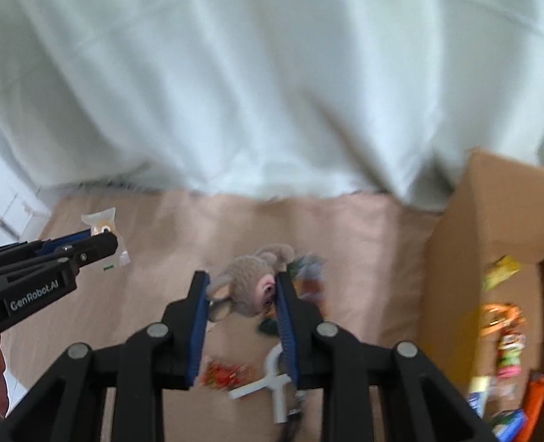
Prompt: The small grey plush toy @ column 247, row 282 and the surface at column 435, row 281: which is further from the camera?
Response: The surface at column 435, row 281.

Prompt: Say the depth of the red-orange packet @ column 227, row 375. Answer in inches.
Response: 9.6 in.

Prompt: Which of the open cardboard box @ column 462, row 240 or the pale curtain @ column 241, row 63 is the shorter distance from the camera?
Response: The open cardboard box.

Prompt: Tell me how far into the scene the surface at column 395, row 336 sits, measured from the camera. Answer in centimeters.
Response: 24.3 cm.

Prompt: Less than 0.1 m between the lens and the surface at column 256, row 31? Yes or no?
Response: No.

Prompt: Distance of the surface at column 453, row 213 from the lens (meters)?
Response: 0.206 m.

